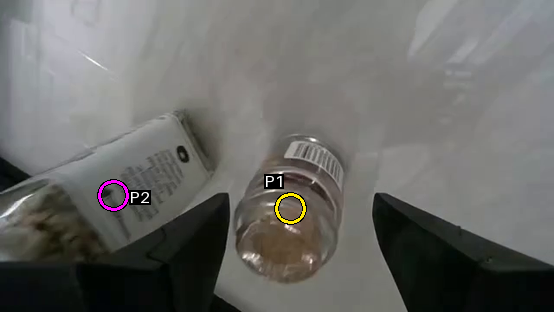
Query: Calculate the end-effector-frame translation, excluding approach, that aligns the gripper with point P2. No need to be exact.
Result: 0.07m to the left, 0.01m up
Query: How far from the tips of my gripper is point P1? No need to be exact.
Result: roughly 0.02m
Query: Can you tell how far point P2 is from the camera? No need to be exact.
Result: roughly 0.10m
